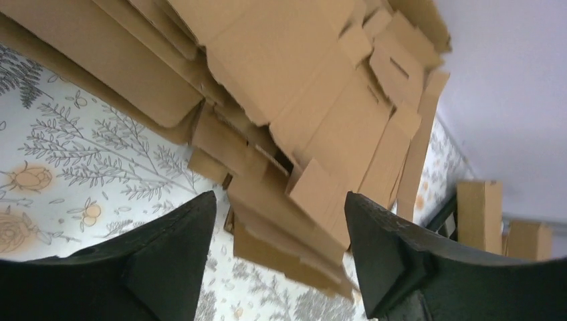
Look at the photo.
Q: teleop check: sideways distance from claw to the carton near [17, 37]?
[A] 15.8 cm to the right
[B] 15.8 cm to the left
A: [B] 15.8 cm to the left
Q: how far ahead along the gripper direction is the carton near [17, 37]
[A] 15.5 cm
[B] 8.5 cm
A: [B] 8.5 cm
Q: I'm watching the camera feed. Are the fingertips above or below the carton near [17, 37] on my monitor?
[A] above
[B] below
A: [B] below
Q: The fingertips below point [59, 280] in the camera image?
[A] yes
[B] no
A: [B] no
